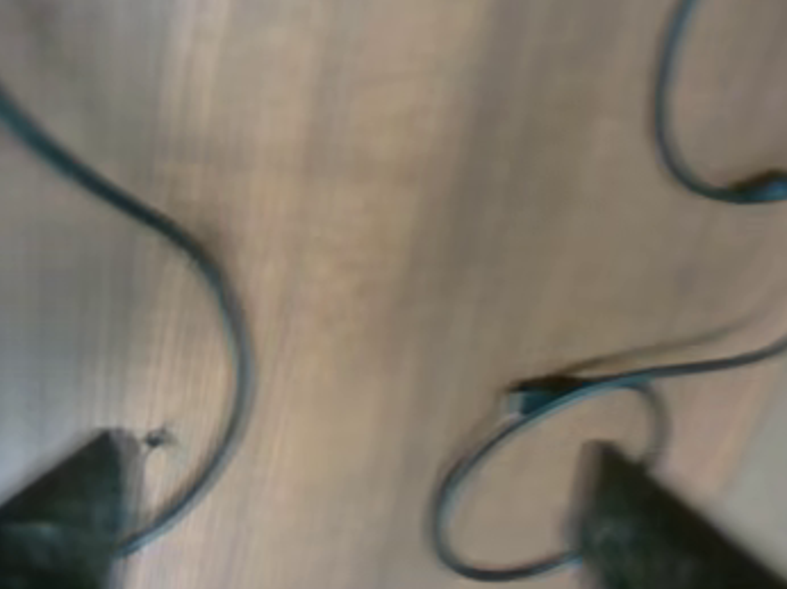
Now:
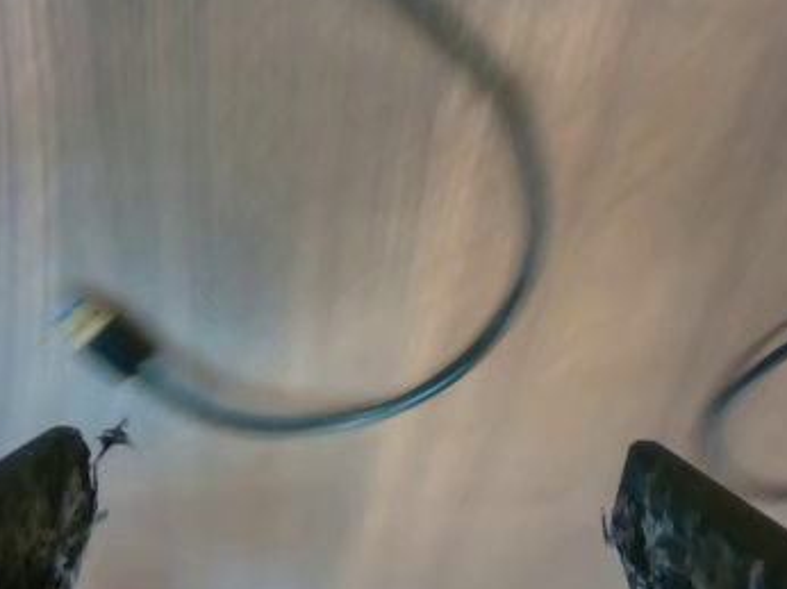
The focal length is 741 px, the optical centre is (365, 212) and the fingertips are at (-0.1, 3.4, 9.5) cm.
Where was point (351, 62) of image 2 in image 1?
[43, 222]
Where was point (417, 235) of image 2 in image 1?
[128, 374]
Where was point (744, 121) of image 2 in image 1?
[421, 254]
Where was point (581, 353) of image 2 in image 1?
[303, 472]
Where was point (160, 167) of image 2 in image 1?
out of view
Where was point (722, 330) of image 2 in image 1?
[432, 433]
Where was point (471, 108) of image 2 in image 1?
[168, 260]
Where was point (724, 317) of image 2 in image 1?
[432, 421]
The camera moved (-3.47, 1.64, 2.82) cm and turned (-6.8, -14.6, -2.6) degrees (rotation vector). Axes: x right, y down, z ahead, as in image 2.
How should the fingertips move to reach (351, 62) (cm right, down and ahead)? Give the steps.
In image 1: (43, 222)
Lens distortion: small
With the camera's turn undone = (43, 222) rotated by (6.8, 14.6, 2.6) degrees = (250, 126)
Shift in x = 250 - 351 = -101 px
Pixels from centre = 250 - 365 = -115 px
Depth = (focal length × move right - pixels from centre × move ahead) / shift = (741 × (-3.47) - (-115) × 2.82) / (-101) = (-2571.27 - (-324.3)) / (-101) = -2246.97 / (-101) = 22.2 cm
Right of the camera = (x - centre x) × depth / focal length = (351 - 365) × 22.2 / 741 = -0.4 cm
Down from the camera = (y - centre y) × depth / focal length = (62 - 212) × 22.2 / 741 = -4.5 cm
Offset = (right, down, depth) - fingertips = (-0.4, -4.5, 22.2) - (-0.1, 3.4, 9.5) = (-0.3, -7.9, 12.7) cm
Is that point where the fingertips would close? no
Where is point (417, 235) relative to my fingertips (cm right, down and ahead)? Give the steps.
In image 1: (128, 374)
Lens distortion: small
With the camera's turn undone = (128, 374) rotated by (6.8, 14.6, 2.6) degrees = (322, 272)
Shift in x = 322 - 417 = -95 px
Pixels from centre = 322 - 365 = -43 px
Depth = (focal length × move right - pixels from centre × move ahead) / shift = (741 × (-3.47) - (-43) × 2.82) / (-95) = (-2571.27 - (-121.26)) / (-95) = -2450.01 / (-95) = 25.8 cm
Right of the camera = (x - centre x) × depth / focal length = (417 - 365) × 25.8 / 741 = 1.8 cm
Down from the camera = (y - centre y) × depth / focal length = (235 - 212) × 25.8 / 741 = 0.8 cm
Offset = (right, down, depth) - fingertips = (1.8, 0.8, 25.8) - (-0.1, 3.4, 9.5) = (1.9, -2.6, 16.3) cm
Is that point where the fingertips would close? no
